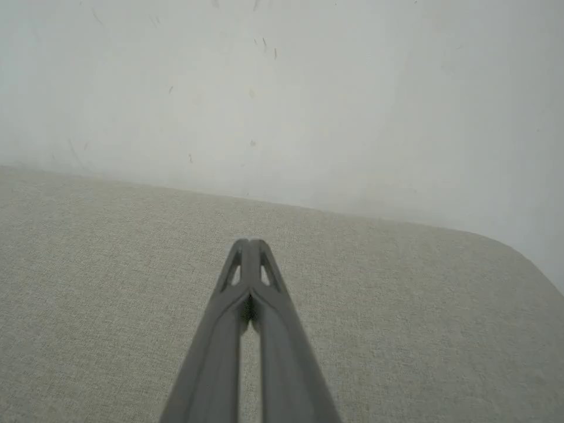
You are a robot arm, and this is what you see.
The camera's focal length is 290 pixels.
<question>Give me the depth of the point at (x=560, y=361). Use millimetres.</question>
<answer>256 millimetres</answer>
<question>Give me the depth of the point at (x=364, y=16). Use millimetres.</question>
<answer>430 millimetres</answer>
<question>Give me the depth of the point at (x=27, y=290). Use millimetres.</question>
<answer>235 millimetres</answer>
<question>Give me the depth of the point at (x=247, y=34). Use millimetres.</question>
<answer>452 millimetres</answer>
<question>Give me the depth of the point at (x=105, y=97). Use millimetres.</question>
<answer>520 millimetres</answer>
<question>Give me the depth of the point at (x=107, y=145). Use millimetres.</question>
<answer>569 millimetres</answer>
